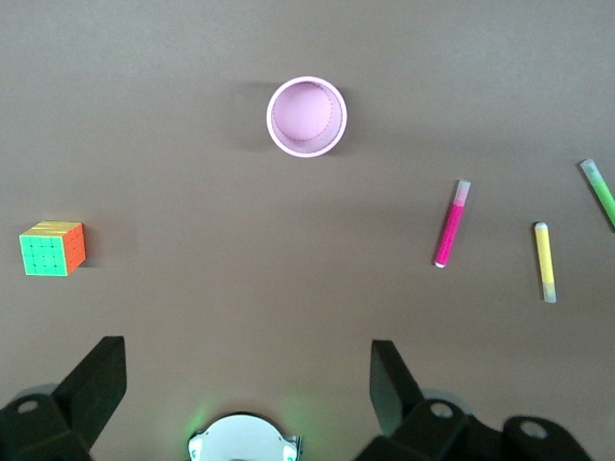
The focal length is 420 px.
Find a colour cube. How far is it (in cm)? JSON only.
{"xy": [52, 245], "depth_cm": 56.0}
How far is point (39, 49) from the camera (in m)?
0.542
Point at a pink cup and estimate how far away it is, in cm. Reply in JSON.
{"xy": [308, 112], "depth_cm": 55.6}
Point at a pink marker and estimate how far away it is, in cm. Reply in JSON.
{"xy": [456, 213], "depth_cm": 59.0}
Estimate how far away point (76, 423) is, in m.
0.117
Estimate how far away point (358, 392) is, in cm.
69.5
